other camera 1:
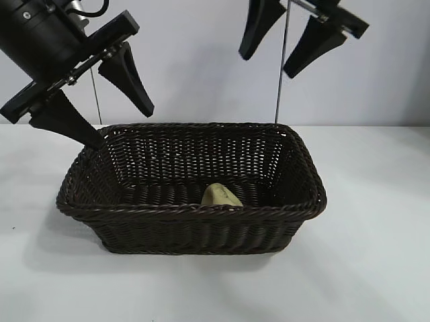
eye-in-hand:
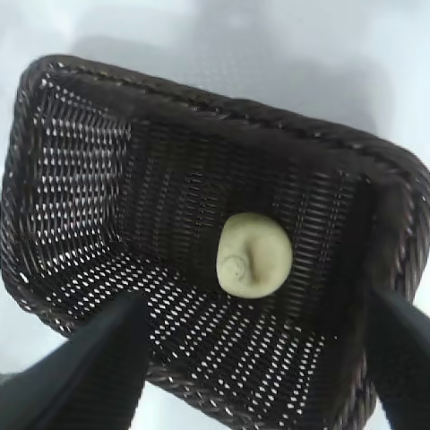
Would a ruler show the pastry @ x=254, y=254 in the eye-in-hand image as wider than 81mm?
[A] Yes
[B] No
B
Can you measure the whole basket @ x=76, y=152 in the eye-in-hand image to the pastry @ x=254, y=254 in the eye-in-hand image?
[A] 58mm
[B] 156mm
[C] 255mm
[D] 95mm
B
